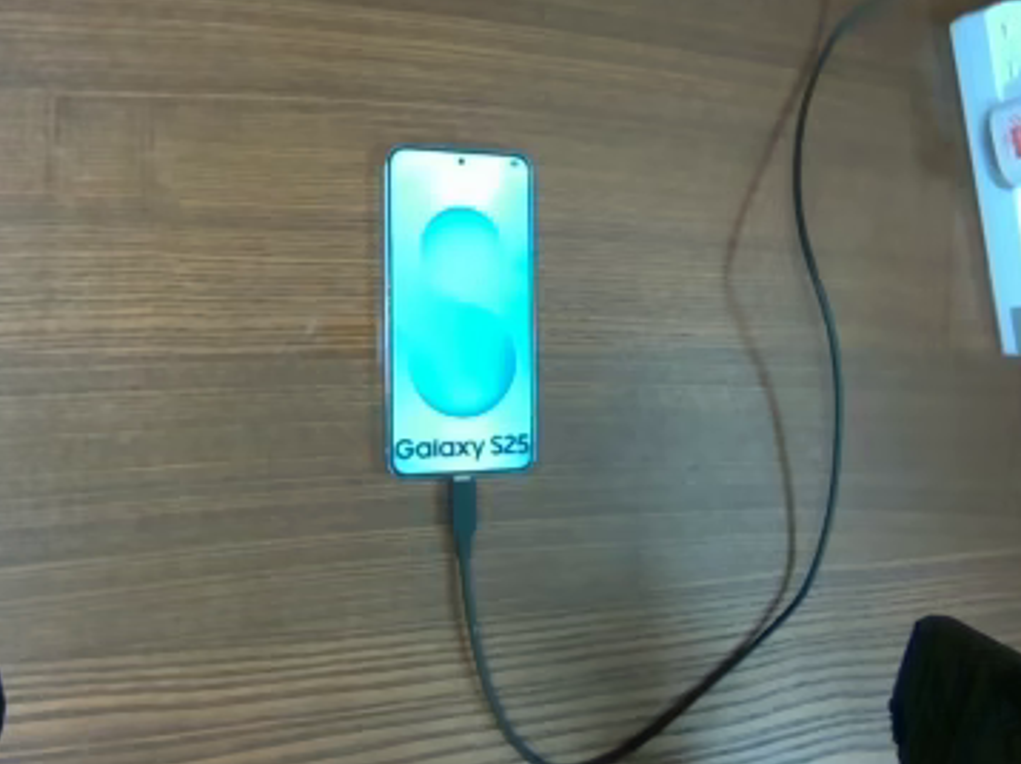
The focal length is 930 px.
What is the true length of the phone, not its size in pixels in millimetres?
Roughly 145 millimeters.
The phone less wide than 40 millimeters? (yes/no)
No.
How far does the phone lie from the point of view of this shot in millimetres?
Roughly 419 millimeters.
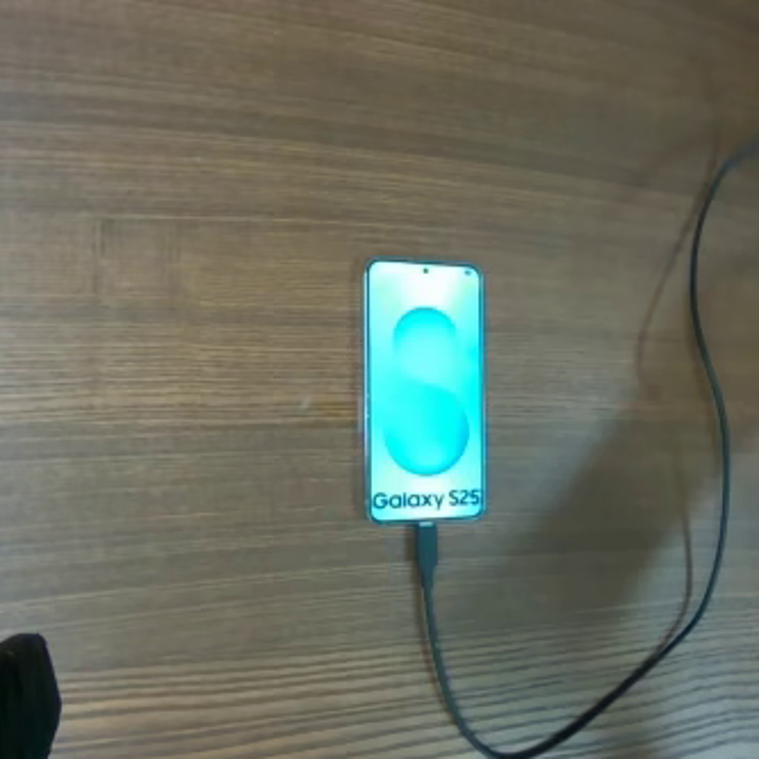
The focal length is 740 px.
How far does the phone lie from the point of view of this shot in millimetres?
Roughly 419 millimeters.
